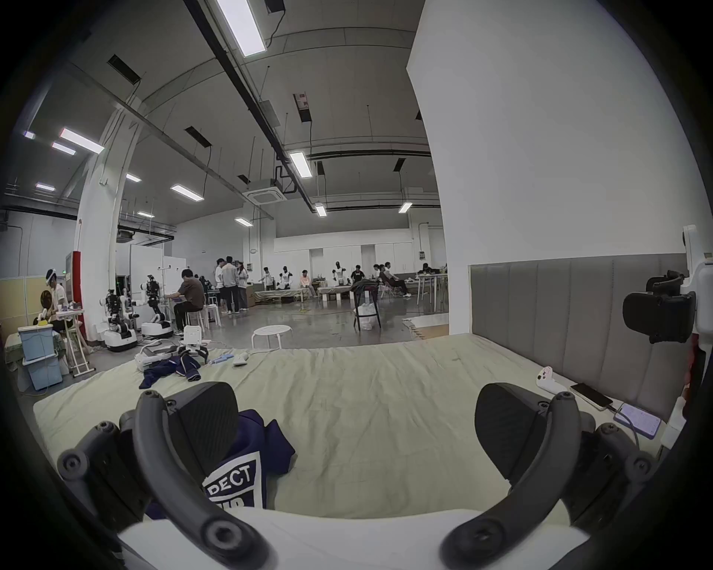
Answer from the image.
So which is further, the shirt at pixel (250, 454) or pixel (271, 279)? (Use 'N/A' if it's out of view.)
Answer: Pixel (271, 279).
